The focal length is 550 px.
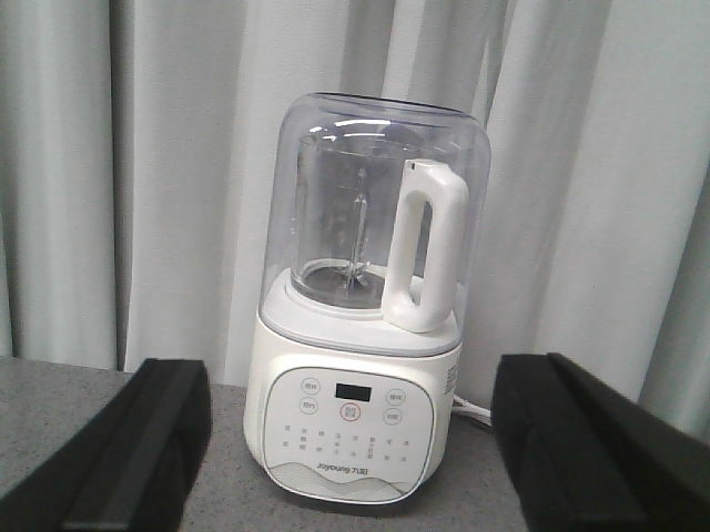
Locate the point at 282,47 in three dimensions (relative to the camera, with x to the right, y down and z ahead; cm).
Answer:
(-7.4, -21.0, 57.0)

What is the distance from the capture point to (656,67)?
58.0cm

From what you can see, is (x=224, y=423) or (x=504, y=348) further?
(x=504, y=348)

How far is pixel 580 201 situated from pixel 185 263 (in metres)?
0.462

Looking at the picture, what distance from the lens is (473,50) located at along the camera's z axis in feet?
1.986

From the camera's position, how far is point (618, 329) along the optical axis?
651mm

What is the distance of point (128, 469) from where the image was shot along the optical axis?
7.8cm

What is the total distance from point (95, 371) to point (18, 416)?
0.103m

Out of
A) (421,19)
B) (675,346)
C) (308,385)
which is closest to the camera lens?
(308,385)

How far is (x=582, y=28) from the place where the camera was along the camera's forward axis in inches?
22.90

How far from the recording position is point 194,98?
59.7cm

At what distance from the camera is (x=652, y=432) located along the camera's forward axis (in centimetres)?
8.0

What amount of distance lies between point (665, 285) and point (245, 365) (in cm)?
49.7

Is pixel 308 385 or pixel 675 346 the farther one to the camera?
pixel 675 346

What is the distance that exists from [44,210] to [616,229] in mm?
660

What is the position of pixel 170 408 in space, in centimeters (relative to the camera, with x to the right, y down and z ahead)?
(-3.0, 2.6, 9.2)

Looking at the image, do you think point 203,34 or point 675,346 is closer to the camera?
point 203,34

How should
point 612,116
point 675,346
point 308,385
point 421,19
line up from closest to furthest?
point 308,385 → point 421,19 → point 612,116 → point 675,346

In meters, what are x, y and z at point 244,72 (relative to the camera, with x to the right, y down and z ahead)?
(-0.120, -0.196, 0.609)

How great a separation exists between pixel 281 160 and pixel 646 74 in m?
0.397

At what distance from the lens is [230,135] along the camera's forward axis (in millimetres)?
627

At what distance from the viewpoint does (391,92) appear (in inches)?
23.41

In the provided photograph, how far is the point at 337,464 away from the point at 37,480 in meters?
0.444
